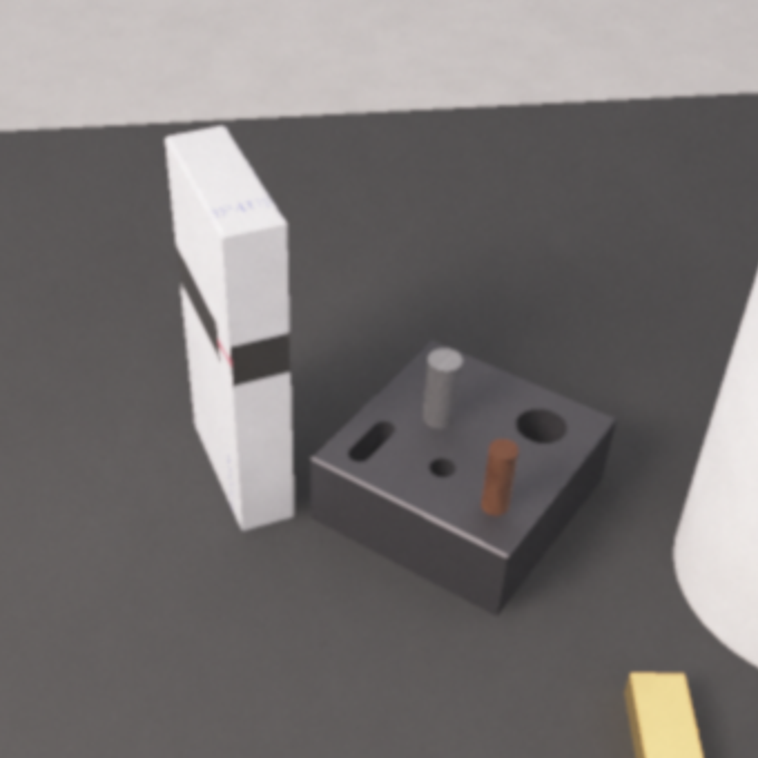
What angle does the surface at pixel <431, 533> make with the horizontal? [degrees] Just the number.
89
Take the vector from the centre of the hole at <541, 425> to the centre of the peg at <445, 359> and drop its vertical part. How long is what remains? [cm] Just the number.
2.9
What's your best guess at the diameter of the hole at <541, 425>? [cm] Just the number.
1.5
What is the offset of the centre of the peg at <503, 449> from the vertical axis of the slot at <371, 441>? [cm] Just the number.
4.1
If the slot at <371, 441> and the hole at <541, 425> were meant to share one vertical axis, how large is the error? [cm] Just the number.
4.9
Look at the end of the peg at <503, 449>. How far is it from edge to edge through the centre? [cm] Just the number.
0.8
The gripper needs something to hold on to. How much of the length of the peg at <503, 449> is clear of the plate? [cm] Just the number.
2.1
